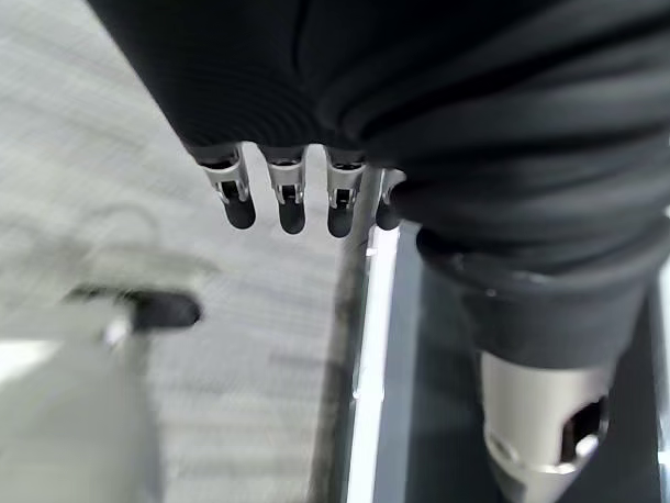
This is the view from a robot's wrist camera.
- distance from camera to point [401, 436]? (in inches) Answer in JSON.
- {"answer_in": 19.0}
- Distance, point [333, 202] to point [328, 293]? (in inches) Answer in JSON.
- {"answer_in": 19.3}
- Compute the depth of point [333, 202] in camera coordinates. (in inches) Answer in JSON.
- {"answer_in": 7.1}
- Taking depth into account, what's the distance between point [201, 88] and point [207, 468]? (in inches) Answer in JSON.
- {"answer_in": 23.7}
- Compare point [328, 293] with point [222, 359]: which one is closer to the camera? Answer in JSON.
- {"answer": "point [222, 359]"}
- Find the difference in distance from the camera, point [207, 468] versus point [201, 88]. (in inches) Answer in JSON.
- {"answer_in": 17.5}
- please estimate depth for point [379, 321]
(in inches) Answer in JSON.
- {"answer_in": 21.2}
